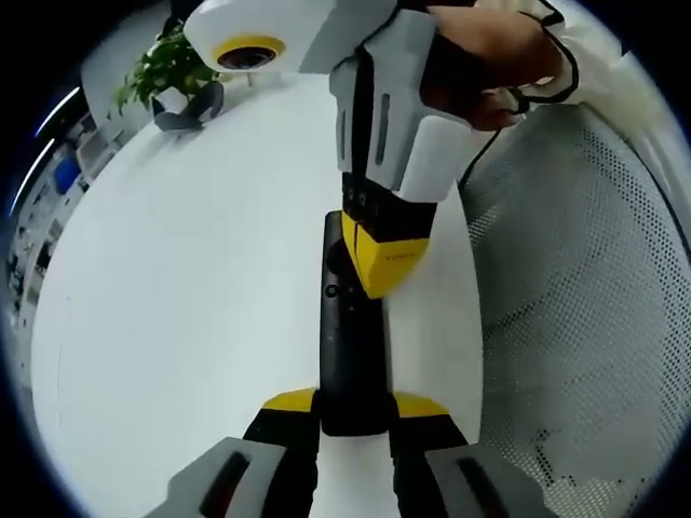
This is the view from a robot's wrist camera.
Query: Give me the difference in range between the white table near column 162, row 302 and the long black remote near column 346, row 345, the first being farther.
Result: Approximately 2.3 centimetres.
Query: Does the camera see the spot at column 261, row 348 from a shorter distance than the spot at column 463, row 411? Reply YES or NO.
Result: NO.
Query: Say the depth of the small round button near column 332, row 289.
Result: Approximately 14.1 centimetres.
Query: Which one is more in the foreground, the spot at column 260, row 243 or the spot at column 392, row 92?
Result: The spot at column 392, row 92.
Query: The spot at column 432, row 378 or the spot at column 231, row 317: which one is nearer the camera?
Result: The spot at column 432, row 378.
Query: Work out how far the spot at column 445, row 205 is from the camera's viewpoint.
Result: Approximately 18.6 centimetres.
